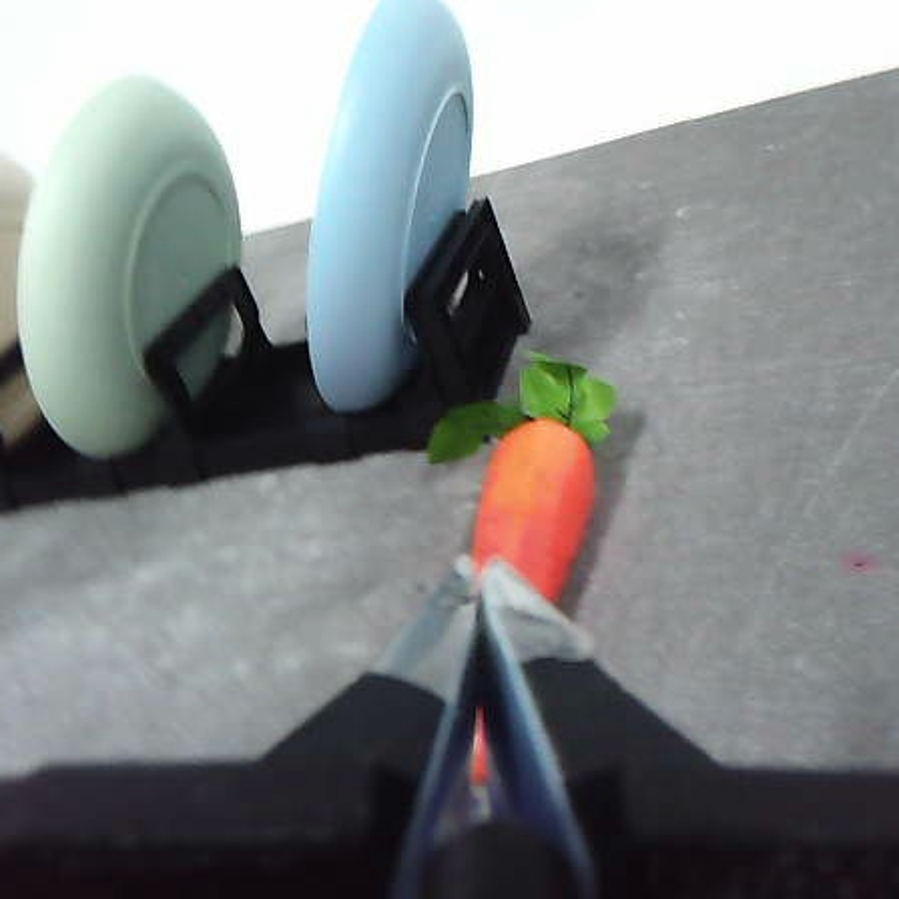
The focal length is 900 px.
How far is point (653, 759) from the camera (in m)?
0.080
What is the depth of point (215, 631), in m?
0.373
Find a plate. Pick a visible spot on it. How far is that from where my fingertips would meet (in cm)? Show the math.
Where the fingertips would meet: at (480, 589), depth ≈ 13.4 cm
Plate: at (396, 171), depth ≈ 35.4 cm
Ahead = object depth - fingertip depth = 35.4 - 13.4 = 22.0 cm
Right of the fingertips ≈ -3.3 cm
Down from the fingertips ≈ -12.1 cm
Straight-line distance = sqrt(ahead^2 + right^2 + down^2) = sqrt(22.0^2 + (-3.3)^2 + (-12.1)^2) = 25.3 cm
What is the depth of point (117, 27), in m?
0.775
